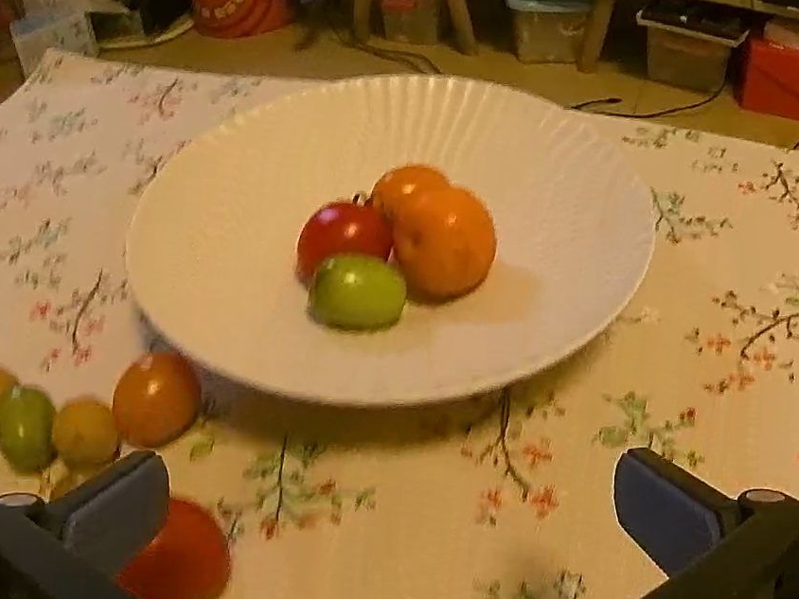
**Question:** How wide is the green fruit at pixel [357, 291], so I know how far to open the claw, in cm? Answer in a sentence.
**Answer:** In reality, the green fruit at pixel [357, 291] is 3.5 cm wide.

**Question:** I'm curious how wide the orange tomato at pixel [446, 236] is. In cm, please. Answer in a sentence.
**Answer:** The orange tomato at pixel [446, 236] measures 3.8 cm across.

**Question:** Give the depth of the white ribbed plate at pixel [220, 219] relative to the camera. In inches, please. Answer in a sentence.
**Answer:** Relative to the camera, the white ribbed plate at pixel [220, 219] sits at a depth of 11.8 in.

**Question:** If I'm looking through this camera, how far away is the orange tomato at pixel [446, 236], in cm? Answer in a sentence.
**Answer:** The orange tomato at pixel [446, 236] has a depth from the camera of 26.1 cm.

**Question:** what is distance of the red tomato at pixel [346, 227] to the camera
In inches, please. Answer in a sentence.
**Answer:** The distance from the camera to the red tomato at pixel [346, 227] is 10.8 in.

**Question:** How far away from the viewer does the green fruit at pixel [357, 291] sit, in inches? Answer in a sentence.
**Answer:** Seen from the camera, the green fruit at pixel [357, 291] lies at a depth of 9.9 in.

